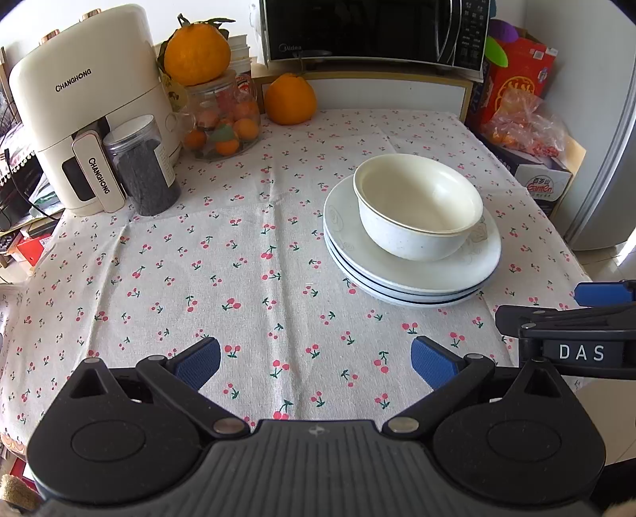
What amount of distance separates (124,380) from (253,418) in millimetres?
141

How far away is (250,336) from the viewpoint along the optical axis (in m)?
0.242

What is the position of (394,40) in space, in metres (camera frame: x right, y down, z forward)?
(0.149, -0.436, 0.422)

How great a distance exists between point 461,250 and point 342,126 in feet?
1.143

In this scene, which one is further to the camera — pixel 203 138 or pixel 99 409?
pixel 203 138

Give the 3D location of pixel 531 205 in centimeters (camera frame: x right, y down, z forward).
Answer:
(32.4, -9.7, 34.9)

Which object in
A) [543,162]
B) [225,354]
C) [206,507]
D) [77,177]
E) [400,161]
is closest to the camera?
[206,507]

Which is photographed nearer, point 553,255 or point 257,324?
point 257,324

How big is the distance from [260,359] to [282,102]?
426mm

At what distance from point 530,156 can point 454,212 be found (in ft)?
2.066

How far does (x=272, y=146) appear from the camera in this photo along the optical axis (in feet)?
1.428

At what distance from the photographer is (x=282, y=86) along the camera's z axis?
43.9 cm

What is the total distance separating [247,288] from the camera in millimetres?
273

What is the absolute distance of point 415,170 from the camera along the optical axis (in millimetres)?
271

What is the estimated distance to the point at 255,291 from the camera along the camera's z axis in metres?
0.271

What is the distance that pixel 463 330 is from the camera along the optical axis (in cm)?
23.7

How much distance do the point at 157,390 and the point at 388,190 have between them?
25.4 centimetres

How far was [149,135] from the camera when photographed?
28.4 cm

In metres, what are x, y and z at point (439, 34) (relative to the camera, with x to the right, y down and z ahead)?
(0.246, -0.466, 0.408)

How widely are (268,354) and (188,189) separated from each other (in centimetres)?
27.4

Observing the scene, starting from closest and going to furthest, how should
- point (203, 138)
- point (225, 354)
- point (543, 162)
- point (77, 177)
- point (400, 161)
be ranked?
point (225, 354) < point (400, 161) < point (77, 177) < point (203, 138) < point (543, 162)

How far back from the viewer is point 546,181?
0.614m

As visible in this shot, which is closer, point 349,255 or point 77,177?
point 349,255
